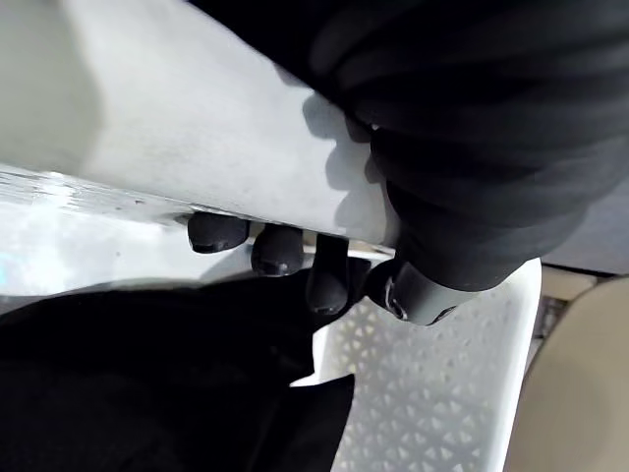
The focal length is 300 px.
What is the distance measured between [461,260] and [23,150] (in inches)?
3.35

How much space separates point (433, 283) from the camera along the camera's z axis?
0.083 m

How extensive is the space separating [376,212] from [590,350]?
0.976 ft

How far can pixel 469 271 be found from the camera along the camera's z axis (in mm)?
75

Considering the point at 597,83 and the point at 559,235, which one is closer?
the point at 597,83

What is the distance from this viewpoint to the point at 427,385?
0.185 meters

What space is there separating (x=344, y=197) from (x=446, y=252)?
0.028 metres

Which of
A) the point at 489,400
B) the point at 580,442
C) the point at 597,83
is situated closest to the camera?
the point at 597,83

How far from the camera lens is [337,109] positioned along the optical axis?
64 millimetres

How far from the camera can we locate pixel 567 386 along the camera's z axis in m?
0.264

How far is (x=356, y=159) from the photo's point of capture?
0.071 metres

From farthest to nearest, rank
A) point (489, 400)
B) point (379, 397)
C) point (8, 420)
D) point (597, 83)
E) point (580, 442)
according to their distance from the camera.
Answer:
point (580, 442) > point (379, 397) > point (489, 400) > point (8, 420) > point (597, 83)

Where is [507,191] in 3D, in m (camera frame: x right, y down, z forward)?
(0.033, -0.010, 0.053)

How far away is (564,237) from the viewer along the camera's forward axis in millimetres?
67

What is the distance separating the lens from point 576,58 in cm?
3.7

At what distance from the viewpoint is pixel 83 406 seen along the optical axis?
0.373 feet

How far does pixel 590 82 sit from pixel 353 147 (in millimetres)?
41

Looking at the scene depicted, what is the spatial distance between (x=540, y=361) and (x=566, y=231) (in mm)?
279

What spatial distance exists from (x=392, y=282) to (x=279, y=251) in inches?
1.68

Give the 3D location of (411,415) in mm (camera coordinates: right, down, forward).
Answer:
(56, 107, 188)

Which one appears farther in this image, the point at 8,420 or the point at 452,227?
the point at 8,420

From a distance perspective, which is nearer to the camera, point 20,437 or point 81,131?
point 81,131

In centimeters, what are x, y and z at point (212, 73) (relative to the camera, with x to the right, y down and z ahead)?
(-1.8, -2.9, 5.0)
